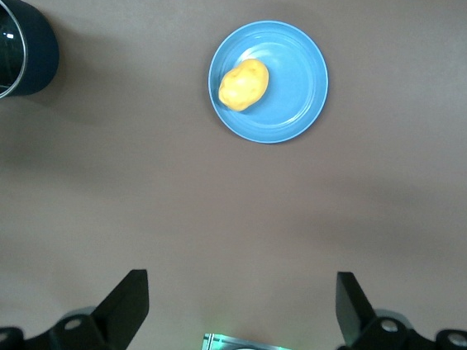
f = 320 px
Q1. Would the plate at pixel (290, 115) go between two walls 40 centimeters apart? Return a boolean.
A1. True

Q2. I'm curious how long the potato at pixel (244, 84) is. I need it in cm.
A2. 9.0 centimeters

Q3. Does the width of the potato at pixel (244, 84) exceed 5 centimeters? Return a boolean.
A3. True

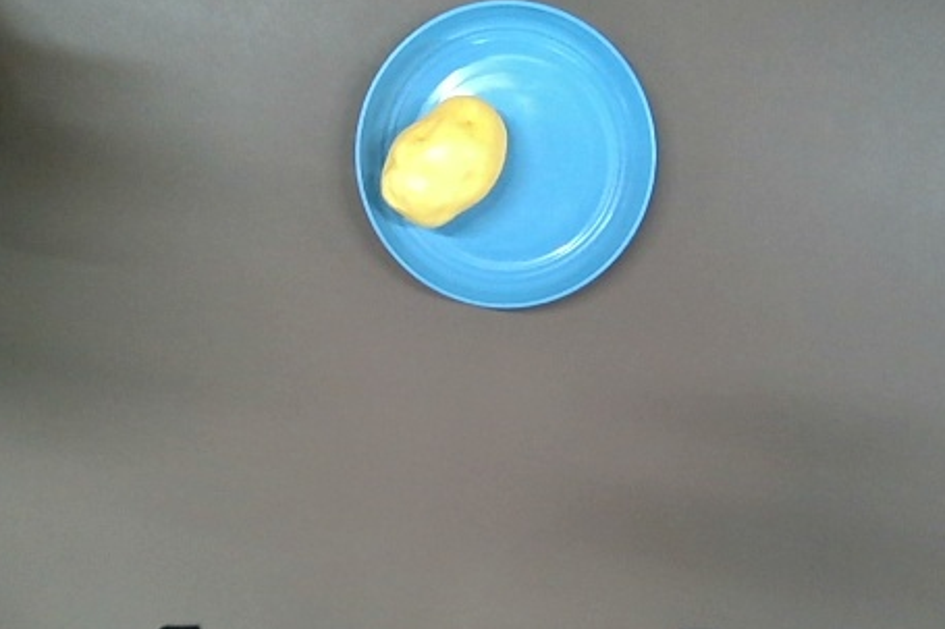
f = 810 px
Q4. Does the width of the blue plate at pixel (559, 219) exceed 9 centimeters? Return a boolean.
A4. True

